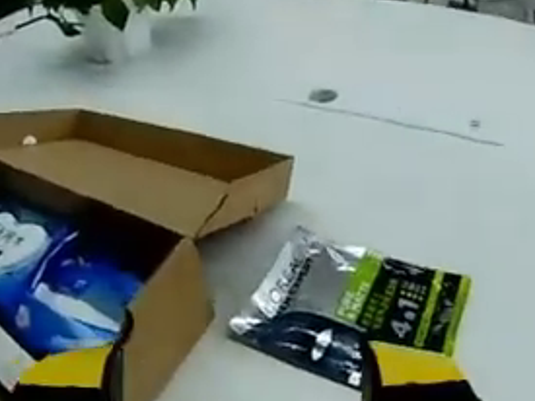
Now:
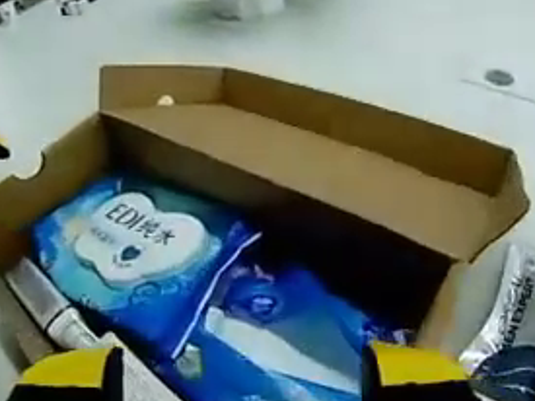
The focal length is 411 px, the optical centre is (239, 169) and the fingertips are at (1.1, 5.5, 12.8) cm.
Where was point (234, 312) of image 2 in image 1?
[61, 289]
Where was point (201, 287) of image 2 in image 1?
[35, 270]
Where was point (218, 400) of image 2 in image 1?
[40, 341]
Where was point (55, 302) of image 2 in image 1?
out of view
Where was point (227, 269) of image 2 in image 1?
[54, 257]
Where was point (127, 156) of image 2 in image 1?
[0, 186]
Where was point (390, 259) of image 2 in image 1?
[159, 242]
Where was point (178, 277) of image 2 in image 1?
[26, 267]
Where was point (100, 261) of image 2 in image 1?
out of view
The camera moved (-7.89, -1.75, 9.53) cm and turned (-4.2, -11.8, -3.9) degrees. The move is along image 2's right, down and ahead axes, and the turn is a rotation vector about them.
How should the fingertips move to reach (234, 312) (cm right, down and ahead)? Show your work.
In image 1: (61, 289)
Lens distortion: too large to triangulate
Depth by eye ≈ 21.3 cm
Right of the camera ≈ -0.3 cm
Down from the camera ≈ 7.7 cm
Offset = (right, down, depth) - fingertips = (-0.3, 7.7, 21.3) - (1.1, 5.5, 12.8) = (-1.4, 2.2, 8.5) cm
Would the fingertips close on that exact spot? no
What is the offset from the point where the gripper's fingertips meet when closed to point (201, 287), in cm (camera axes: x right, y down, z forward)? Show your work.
In image 1: (35, 270)
Lens distortion: too large to triangulate
Depth by eye ≈ 22.1 cm
Right of the camera ≈ -2.1 cm
Down from the camera ≈ 6.5 cm
Offset = (right, down, depth) - fingertips = (-2.1, 6.5, 22.1) - (1.1, 5.5, 12.8) = (-3.2, 1.0, 9.3) cm
Would the fingertips close on that exact spot? no
